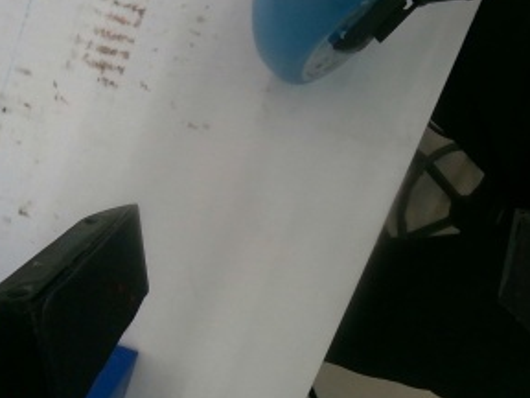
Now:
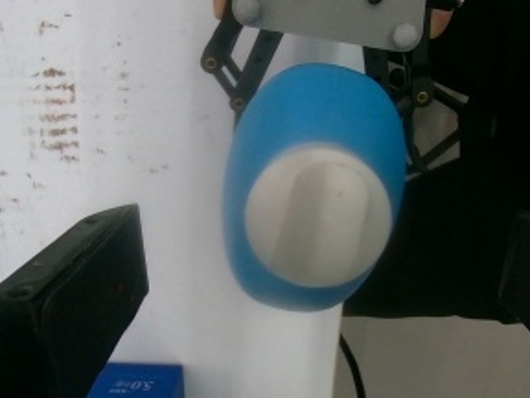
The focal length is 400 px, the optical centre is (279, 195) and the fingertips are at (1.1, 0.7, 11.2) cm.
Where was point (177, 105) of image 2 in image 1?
[243, 69]
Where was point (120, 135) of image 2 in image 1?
[172, 77]
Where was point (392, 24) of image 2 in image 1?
out of view
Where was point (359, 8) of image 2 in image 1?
out of view
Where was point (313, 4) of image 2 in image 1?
out of view
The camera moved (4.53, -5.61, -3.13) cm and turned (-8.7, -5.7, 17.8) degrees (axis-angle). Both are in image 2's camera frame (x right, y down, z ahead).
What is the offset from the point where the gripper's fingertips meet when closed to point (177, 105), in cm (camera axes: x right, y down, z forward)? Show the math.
In image 1: (243, 69)
Lens distortion: small
Without the rotation = (243, 69) rotated by (8.7, 5.7, -17.8) degrees = (233, 13)
Parallax in y = 13 - 105 = -92 px
Pixels from centre = 13 - 195 = -182 px
Depth = (focal length * move down - pixels from centre * move ahead) / parallax = (400 * (-5.61) - (-182) * (-3.13)) / (-92) = (-2244 - 569.66) / (-92) = -2813.66 / (-92) = 30.6 cm
Right of the camera = (x - centre x) * depth / focal length = (177 - 279) * 30.6 / 400 = -7.8 cm
Down from the camera = (y - centre y) * depth / focal length = (105 - 195) * 30.6 / 400 = -6.9 cm
From the fingertips = (right, down, depth) - fingertips = (-7.8, -6.9, 30.6) - (1.1, 0.7, 11.2) = (-8.9, -7.6, 19.4) cm
Between the fingers? no
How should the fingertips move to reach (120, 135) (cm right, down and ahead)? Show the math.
In image 1: (172, 77)
Lens distortion: small
Without the rotation = (172, 77) rotated by (8.7, 5.7, -17.8) degrees = (168, 47)
Parallax in y = 47 - 135 = -88 px
Pixels from centre = 47 - 195 = -148 px
Depth = (focal length * move down - pixels from centre * move ahead) / parallax = (400 * (-5.61) - (-148) * (-3.13)) / (-88) = (-2244 - 463.24) / (-88) = -2707.24 / (-88) = 30.8 cm
Right of the camera = (x - centre x) * depth / focal length = (120 - 279) * 30.8 / 400 = -12.2 cm
Down from the camera = (y - centre y) * depth / focal length = (135 - 195) * 30.8 / 400 = -4.6 cm
From the fingertips = (right, down, depth) - fingertips = (-12.2, -4.6, 30.8) - (1.1, 0.7, 11.2) = (-13.3, -5.3, 19.6) cm
Between the fingers? no
